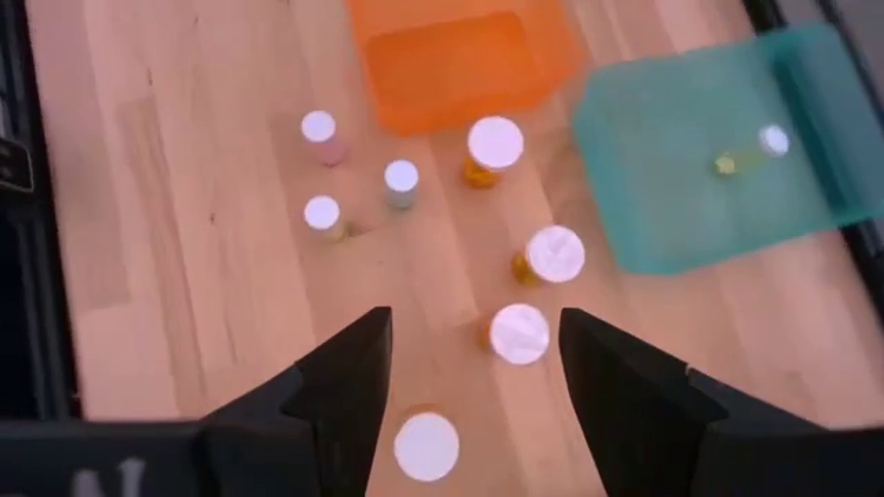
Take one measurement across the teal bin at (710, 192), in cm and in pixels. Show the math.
Physical size ≈ 26.8 cm
Edges: (591, 183), (871, 107)
Apparent size = √((871 − 591)² + (183 − 107)²) = 290 px
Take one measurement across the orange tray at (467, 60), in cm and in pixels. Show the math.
Physical size ≈ 19.7 cm
Edges: (365, 67), (578, 67)
Apparent size = 578 − 365 = 213 px
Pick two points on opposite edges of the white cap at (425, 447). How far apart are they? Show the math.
Physical size ≈ 4.2 cm
Edges: (394, 447), (459, 447)
Apparent size = 459 − 394 = 65 px
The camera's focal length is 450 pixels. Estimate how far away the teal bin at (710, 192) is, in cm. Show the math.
Depth = focal length × physical size ÷ apparent size = 450 × 26.8 ÷ 290 = 41.6 cm
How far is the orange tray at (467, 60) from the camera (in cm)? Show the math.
Depth = focal length × physical size ÷ apparent size = 450 × 19.7 ÷ 213 = 41.6 cm
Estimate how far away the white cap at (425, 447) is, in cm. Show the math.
Depth = focal length × physical size ÷ apparent size = 450 × 4.2 ÷ 65 = 29.1 cm
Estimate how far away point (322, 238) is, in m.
0.380
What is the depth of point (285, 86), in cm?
41.3
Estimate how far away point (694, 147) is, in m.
0.434
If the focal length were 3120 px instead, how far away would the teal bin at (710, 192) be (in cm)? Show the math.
Depth = focal length × physical size ÷ apparent size = 3120 × 26.8 ÷ 290 = 288.3 cm
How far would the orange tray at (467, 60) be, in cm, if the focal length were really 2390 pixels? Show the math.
Depth = focal length × physical size ÷ apparent size = 2390 × 19.7 ÷ 213 = 221.0 cm
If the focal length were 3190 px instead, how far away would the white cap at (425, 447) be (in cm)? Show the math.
Depth = focal length × physical size ÷ apparent size = 3190 × 4.2 ÷ 65 = 206.1 cm
